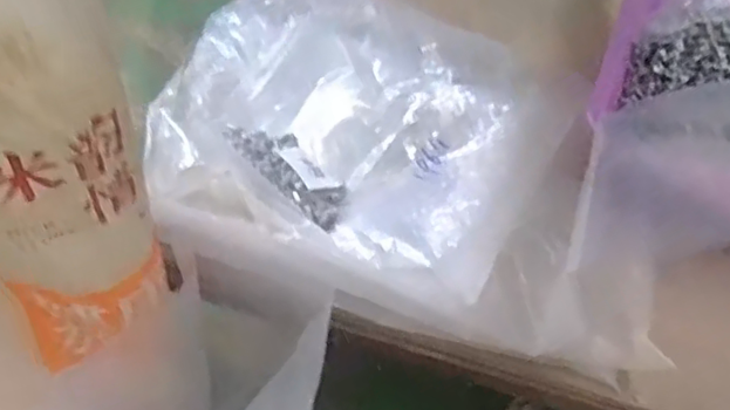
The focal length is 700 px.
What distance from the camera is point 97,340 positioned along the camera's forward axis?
49.8cm

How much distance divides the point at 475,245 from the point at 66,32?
33.2cm

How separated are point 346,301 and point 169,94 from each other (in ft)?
0.79

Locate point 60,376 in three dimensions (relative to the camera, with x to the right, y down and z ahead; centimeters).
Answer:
(-21.6, 12.1, 49.1)

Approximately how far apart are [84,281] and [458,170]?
309 mm

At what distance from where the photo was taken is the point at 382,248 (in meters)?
0.53

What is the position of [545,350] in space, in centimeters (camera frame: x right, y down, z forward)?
(12.2, 9.8, 47.5)

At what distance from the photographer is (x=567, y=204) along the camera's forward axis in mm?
534

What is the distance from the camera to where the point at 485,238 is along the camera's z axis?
0.53 metres

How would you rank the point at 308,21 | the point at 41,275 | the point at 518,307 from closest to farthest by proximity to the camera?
the point at 41,275 < the point at 518,307 < the point at 308,21

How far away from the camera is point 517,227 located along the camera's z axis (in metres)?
0.53

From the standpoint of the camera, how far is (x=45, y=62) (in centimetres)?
27.4

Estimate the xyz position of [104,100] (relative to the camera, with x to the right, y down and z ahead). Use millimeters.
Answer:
(-121, -49, 320)

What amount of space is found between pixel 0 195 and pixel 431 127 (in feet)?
1.24

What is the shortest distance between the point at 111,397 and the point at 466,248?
289 mm

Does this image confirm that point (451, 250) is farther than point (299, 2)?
No

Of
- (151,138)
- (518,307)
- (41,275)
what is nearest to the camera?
(41,275)

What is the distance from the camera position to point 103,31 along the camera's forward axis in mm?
303

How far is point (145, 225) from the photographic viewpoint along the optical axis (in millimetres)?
415

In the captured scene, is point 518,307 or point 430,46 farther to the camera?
point 430,46

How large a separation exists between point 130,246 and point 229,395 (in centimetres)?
22.1

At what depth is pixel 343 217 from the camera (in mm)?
572
